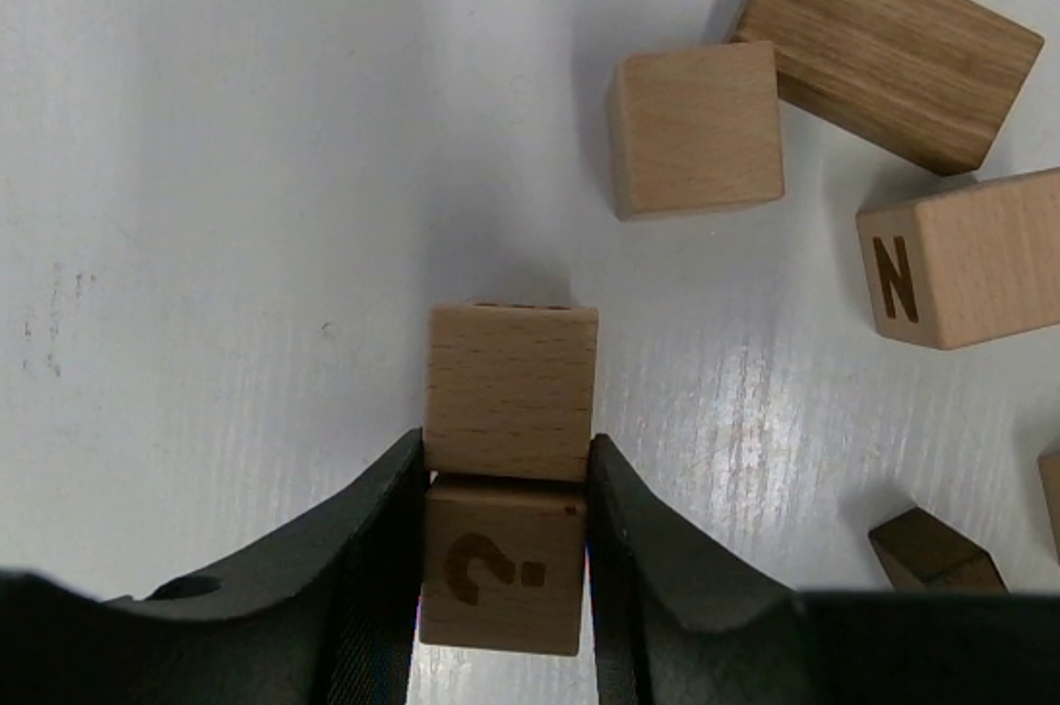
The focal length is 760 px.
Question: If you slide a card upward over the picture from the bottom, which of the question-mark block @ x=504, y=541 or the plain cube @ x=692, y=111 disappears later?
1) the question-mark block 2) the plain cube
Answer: 2

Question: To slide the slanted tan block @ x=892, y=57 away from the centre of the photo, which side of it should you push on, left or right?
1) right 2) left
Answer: 2

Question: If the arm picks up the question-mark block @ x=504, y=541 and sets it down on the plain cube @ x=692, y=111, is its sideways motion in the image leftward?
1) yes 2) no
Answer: 2

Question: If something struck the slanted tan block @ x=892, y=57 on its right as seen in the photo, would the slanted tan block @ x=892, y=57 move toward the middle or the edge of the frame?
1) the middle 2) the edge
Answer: 1

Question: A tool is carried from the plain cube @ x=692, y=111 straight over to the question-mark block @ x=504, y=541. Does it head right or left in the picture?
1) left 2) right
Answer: 1

